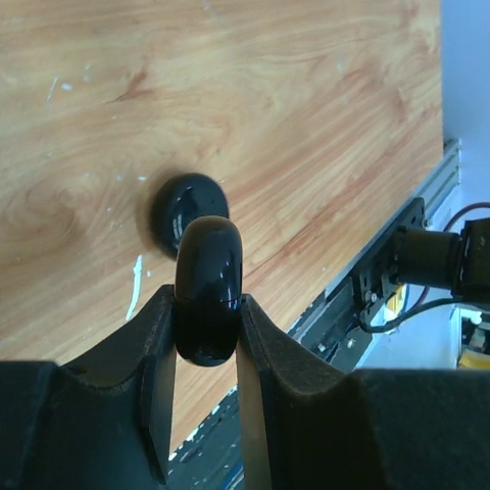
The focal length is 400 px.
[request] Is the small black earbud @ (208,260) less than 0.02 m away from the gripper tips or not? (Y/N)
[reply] N.
